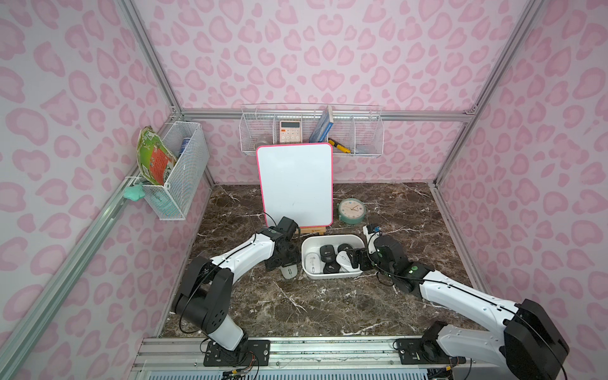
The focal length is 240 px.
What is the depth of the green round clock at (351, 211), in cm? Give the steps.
Edges: (351, 198), (351, 224)
Actual size ≈ 12.6 cm
Size in pixels = 224 − 198 = 26 px
Depth = focal length × actual size ÷ size in pixels = 240 × 12.6 ÷ 26 = 116.3 cm
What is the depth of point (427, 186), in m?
1.225
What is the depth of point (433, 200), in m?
1.156
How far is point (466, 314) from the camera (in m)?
0.504
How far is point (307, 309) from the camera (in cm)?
83.9
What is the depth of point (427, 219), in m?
1.085
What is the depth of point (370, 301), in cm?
85.4
